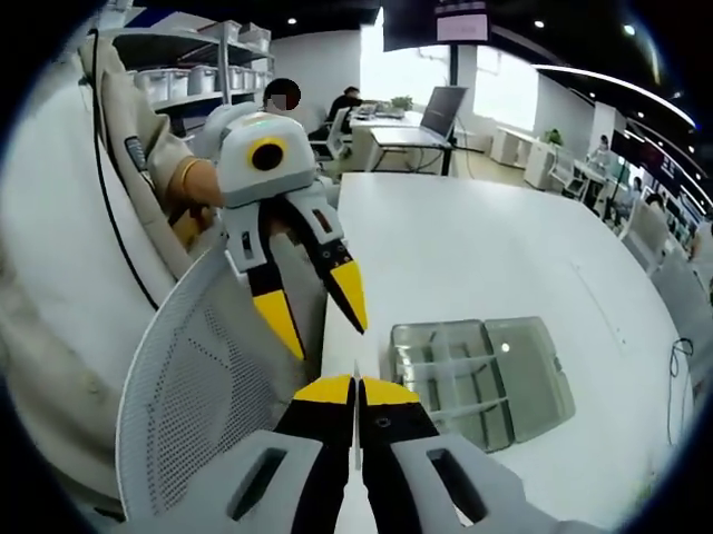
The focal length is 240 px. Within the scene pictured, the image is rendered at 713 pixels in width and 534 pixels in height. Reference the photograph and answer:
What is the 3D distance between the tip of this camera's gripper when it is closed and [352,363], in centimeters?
15.3

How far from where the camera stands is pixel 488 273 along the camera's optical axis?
15.04 inches

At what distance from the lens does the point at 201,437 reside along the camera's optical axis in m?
0.126

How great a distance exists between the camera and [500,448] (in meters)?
0.143

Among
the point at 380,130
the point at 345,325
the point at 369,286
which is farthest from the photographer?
the point at 380,130

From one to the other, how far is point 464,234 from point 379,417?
481 mm

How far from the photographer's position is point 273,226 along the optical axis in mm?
192

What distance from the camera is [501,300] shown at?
334 mm

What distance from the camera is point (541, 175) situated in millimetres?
2481

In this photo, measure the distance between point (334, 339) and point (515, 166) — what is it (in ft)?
16.147

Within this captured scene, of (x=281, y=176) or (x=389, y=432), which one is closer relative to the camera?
(x=389, y=432)

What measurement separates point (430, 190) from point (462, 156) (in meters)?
3.963

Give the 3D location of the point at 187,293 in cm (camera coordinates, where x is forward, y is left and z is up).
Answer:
(17.4, 15.5, -1.9)

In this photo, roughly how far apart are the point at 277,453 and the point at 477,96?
5290 millimetres

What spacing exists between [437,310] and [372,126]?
1.978 m

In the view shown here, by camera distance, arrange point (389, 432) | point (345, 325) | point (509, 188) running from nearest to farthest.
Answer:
point (389, 432) < point (345, 325) < point (509, 188)

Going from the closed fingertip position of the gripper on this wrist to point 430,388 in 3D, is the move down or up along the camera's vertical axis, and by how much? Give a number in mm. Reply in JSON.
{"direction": "down", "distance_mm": 74}

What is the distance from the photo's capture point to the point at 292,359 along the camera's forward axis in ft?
0.884

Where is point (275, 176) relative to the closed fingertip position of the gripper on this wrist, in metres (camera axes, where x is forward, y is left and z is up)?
(0.031, 0.065, 0.133)

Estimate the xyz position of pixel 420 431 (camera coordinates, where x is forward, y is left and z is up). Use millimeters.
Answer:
(62, -20, -52)

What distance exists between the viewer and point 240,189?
151mm

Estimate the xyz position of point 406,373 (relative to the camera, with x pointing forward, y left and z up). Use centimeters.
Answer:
(21.4, -4.8, -10.0)

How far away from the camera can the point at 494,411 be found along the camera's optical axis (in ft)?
0.635

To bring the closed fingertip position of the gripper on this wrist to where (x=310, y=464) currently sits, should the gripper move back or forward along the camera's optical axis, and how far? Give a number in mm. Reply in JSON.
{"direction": "back", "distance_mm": 81}

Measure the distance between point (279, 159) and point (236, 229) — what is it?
0.061 metres

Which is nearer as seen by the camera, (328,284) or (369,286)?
(328,284)
